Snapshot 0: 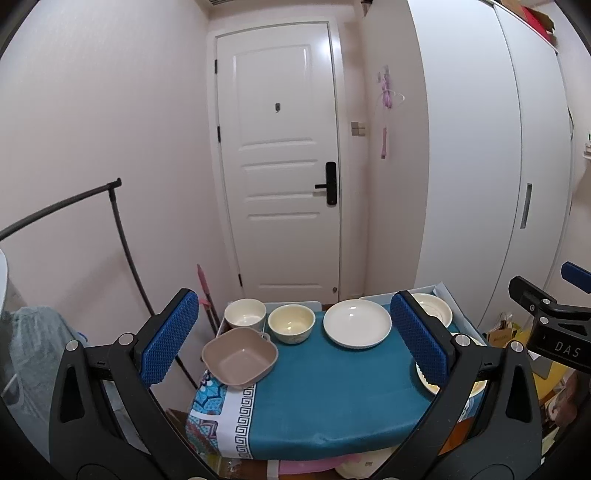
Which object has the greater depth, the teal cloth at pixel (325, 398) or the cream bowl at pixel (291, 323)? The cream bowl.
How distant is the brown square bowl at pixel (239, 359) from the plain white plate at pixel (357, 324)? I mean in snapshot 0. Approximately 27.8 centimeters.
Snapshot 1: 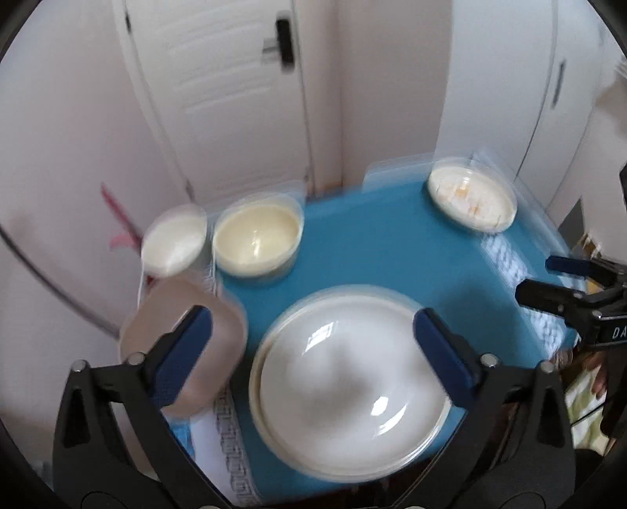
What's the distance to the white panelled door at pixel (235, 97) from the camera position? Approximately 82.3 centimeters.
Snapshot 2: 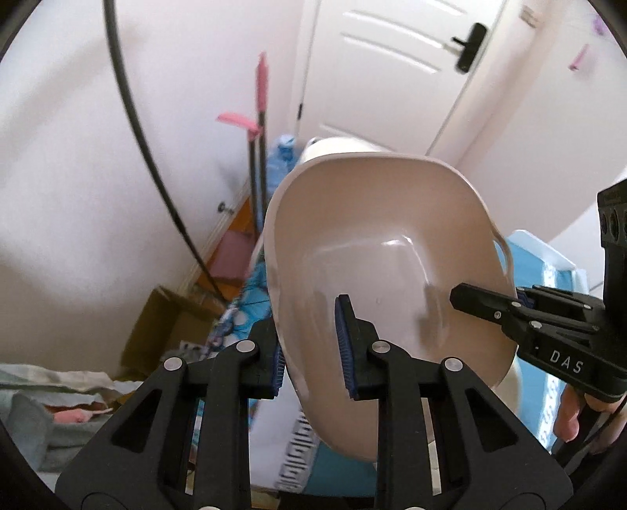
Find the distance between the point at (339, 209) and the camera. Approximately 15.4 centimeters.
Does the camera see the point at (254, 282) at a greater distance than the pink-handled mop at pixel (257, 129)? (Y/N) N.
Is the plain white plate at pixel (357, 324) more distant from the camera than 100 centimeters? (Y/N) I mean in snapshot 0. N.
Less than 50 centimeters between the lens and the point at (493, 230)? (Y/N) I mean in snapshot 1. Y.
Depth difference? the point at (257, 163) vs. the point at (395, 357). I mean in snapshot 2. Approximately 46.0 centimeters.
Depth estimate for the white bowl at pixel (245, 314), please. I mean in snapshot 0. Approximately 50.6 centimeters.
